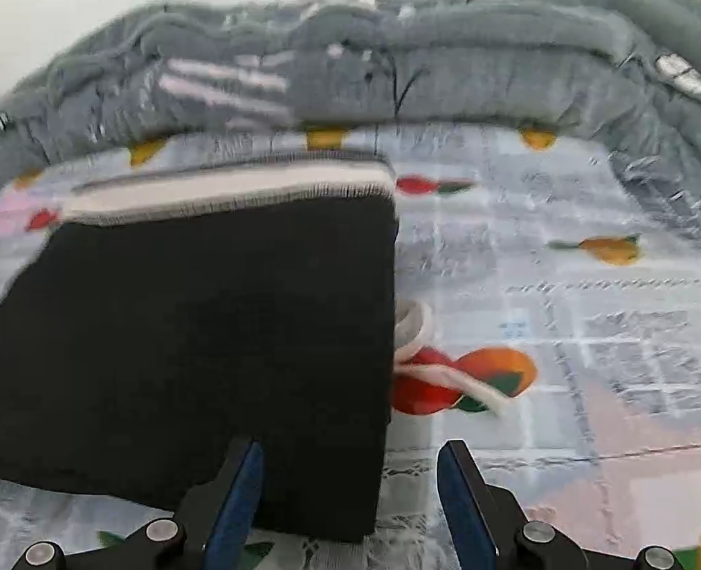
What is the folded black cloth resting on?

The black cloth is lying on a sheet printed with fruit.

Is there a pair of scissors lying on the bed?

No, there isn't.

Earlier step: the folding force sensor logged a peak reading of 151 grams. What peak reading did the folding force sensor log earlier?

151 grams

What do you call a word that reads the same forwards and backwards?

A palindrome

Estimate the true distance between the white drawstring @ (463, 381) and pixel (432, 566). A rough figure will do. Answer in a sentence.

The real-world distance between the white drawstring @ (463, 381) and pixel (432, 566) is approximately 4 inches.

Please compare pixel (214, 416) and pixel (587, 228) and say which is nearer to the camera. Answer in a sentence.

Comparing how far pixel (214, 416) and pixel (587, 228) are from the camera, the nearer is pixel (214, 416).

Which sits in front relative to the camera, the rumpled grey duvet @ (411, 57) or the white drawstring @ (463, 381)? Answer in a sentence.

From the camera's viewpoint, the closer of the rumpled grey duvet @ (411, 57) and the white drawstring @ (463, 381) is the white drawstring.

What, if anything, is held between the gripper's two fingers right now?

Nothing, it's empty.

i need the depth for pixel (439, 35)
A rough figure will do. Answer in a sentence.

Pixel (439, 35) sits 16 inches from the camera.

